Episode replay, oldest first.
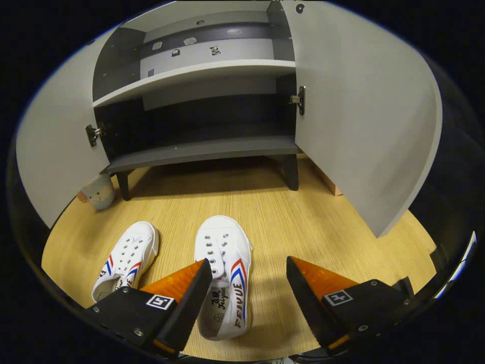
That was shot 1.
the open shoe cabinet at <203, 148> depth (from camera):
35.4 centimeters
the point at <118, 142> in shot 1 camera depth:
36.2 centimeters
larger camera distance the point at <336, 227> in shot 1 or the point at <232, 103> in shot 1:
The point at <232, 103> in shot 1
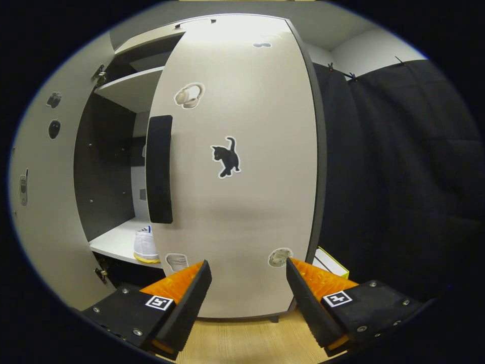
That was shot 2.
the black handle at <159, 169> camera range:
16.1 centimeters
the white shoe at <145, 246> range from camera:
22.0 centimeters
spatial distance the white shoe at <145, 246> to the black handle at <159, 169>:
17.1 centimeters
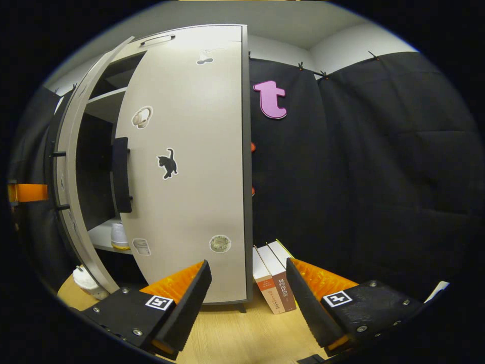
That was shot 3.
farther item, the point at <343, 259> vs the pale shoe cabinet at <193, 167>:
The point at <343, 259>
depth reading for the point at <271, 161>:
76.3 centimeters
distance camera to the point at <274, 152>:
76.2 centimeters
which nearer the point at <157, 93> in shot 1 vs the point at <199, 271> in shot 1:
The point at <199, 271> in shot 1
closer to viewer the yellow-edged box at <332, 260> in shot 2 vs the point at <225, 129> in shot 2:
The point at <225, 129> in shot 2
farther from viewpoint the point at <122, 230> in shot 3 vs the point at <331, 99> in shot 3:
The point at <331, 99> in shot 3
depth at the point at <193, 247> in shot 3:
27.9 centimeters
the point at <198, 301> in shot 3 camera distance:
8.7 centimeters
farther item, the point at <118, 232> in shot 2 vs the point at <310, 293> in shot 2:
The point at <118, 232> in shot 2
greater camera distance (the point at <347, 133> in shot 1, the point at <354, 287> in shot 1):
The point at <347, 133> in shot 1
